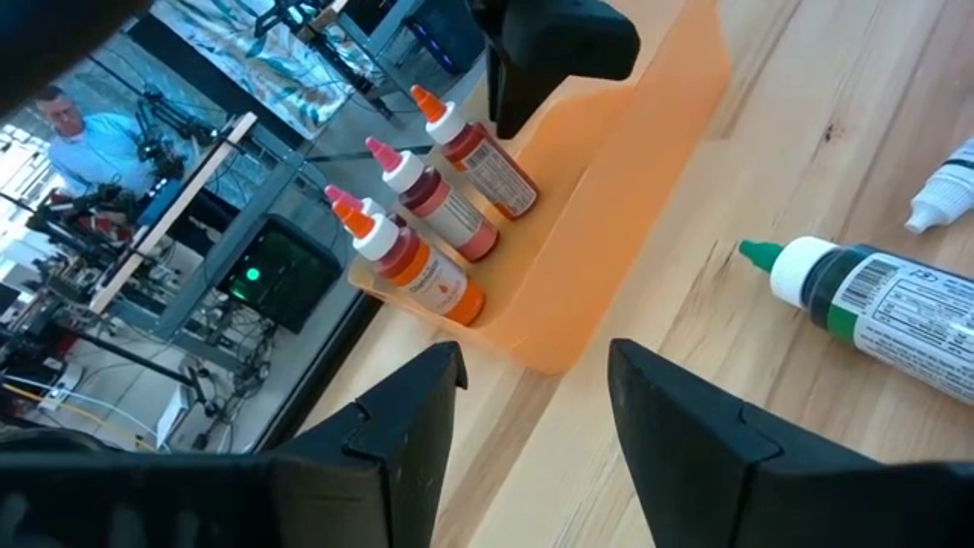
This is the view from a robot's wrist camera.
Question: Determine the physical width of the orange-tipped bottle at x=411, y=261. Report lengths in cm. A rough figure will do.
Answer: approximately 3 cm

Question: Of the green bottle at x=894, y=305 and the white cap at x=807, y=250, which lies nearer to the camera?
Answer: the green bottle

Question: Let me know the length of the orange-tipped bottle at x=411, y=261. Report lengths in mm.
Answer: approximately 116 mm

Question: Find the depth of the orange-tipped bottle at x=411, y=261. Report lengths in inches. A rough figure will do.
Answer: approximately 12 in

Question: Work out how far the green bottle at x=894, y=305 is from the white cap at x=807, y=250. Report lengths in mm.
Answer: approximately 38 mm

